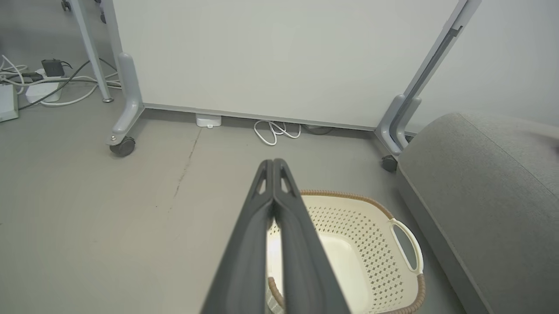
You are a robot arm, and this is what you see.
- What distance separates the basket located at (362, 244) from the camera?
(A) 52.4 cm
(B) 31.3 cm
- A
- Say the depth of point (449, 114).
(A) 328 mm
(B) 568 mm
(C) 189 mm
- B
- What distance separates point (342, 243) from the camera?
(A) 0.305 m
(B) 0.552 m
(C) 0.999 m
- B
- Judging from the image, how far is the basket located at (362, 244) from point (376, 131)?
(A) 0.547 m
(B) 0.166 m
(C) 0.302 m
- A
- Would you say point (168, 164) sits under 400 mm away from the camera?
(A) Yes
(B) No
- B
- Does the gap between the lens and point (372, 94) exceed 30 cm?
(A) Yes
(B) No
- A
